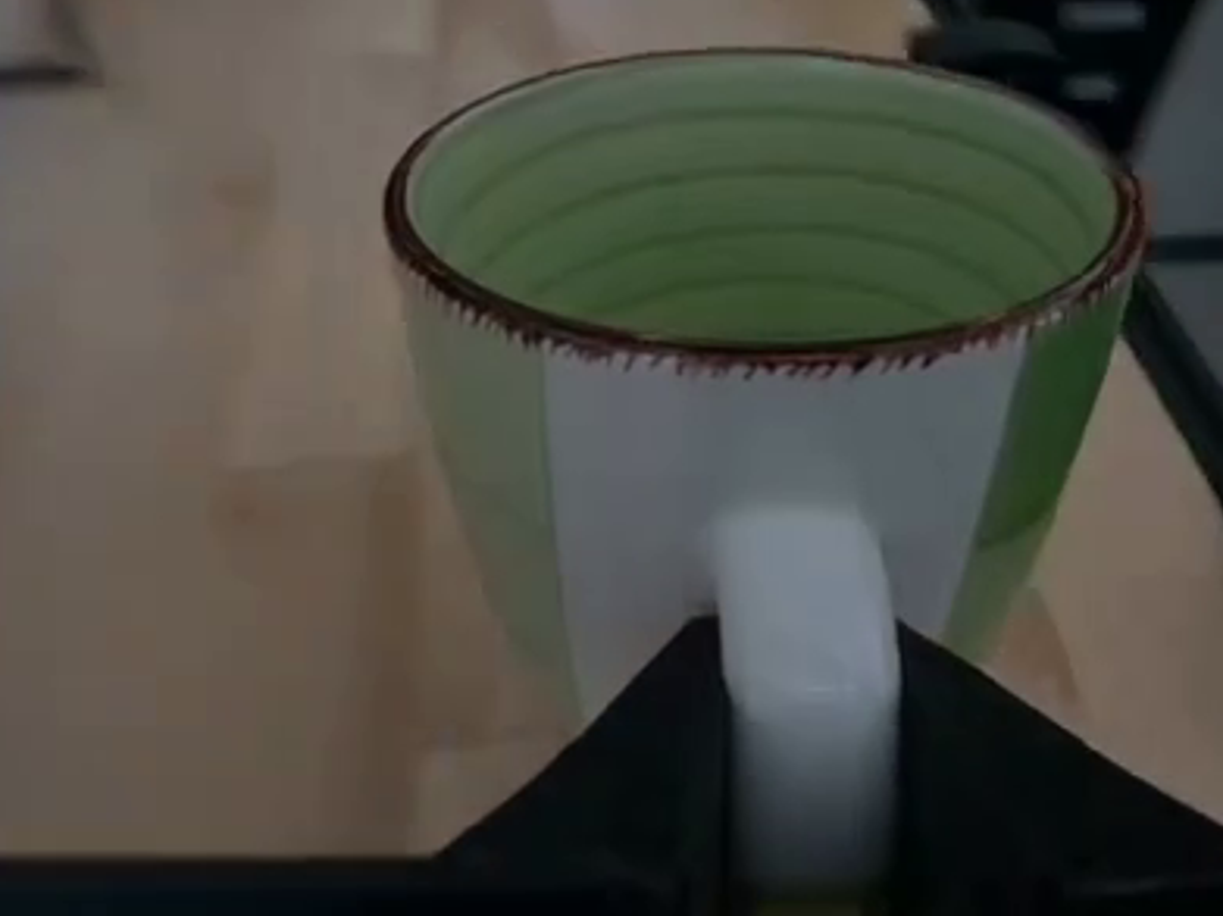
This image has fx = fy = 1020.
Towing the handle and the mug away from the lens together, is the handle the trailing one? -> yes
If a slot were just wide enough for the mug to pass through, could the handle pass through it too? -> yes
If a flash went off at the camera, which object would its light reach last, the mug or the handle? -> the mug
Lit by the same flash from equal distance, which of the mug or the handle would block less of the light? -> the handle
